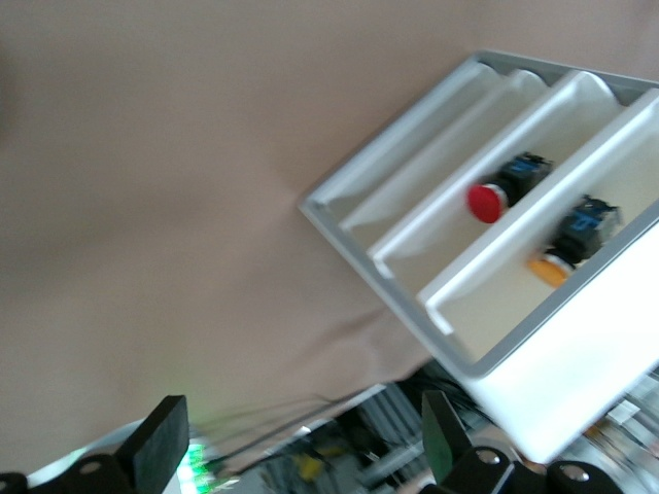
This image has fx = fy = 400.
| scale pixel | not visible |
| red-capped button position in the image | (484, 201) |
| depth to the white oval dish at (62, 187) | not visible |
